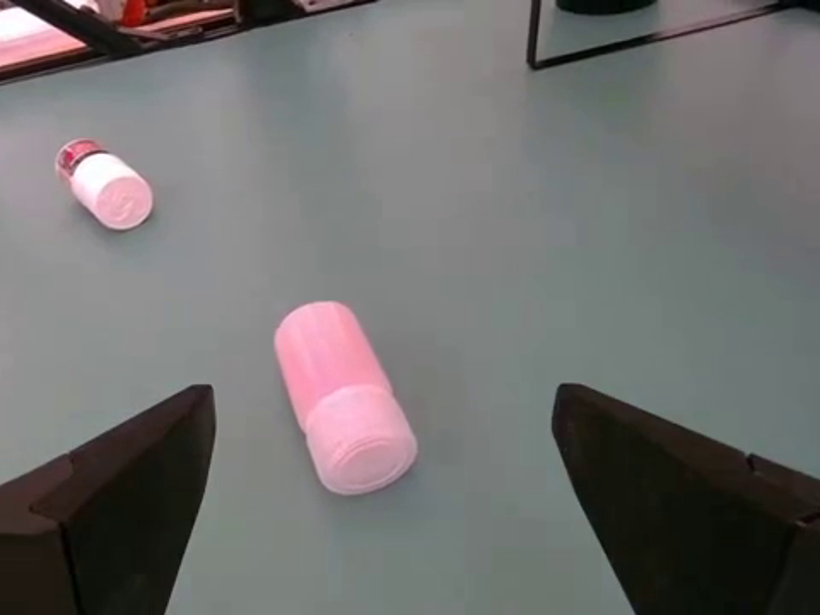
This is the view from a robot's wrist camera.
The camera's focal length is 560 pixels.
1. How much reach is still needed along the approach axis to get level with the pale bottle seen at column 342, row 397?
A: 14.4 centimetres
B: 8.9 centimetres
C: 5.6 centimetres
C
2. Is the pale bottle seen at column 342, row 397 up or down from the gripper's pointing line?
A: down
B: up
A
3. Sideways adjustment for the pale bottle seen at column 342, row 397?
0.7 centimetres left
